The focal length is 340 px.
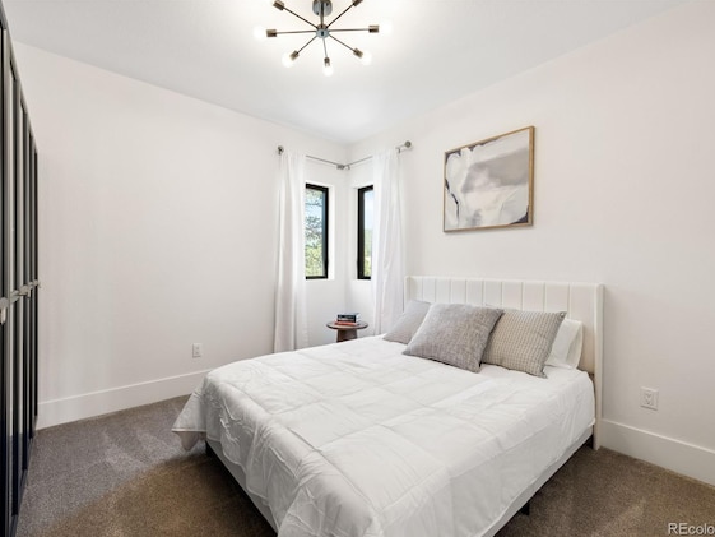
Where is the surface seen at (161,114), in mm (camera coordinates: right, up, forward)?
(-1635, 1283, 2784)

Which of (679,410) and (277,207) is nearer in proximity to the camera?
(679,410)

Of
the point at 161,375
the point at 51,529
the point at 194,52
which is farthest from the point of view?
the point at 161,375

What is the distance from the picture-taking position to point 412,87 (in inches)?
110

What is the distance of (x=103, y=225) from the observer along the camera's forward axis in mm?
2533

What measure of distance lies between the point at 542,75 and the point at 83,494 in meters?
3.75

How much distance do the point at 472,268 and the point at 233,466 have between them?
87.6 inches

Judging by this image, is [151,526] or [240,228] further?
[240,228]

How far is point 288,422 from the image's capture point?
1358mm

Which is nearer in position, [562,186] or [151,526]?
[151,526]

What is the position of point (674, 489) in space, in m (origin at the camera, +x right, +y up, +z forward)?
(1.63, -1.14, 1.85)

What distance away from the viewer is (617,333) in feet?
7.28

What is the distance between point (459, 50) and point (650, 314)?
2025mm

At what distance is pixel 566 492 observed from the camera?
1.78 metres

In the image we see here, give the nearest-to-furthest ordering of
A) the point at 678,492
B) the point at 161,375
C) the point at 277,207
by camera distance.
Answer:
the point at 678,492
the point at 161,375
the point at 277,207

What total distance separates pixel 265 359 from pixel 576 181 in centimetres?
237

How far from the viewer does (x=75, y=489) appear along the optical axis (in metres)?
1.68

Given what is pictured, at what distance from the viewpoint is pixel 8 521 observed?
1.19m

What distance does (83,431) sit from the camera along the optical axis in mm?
2243

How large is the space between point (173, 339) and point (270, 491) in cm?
208

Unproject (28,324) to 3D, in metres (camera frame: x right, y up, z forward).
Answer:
(-1.77, -0.30, 1.77)

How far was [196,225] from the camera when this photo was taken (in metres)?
3.00

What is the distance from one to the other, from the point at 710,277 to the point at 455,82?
6.70 feet
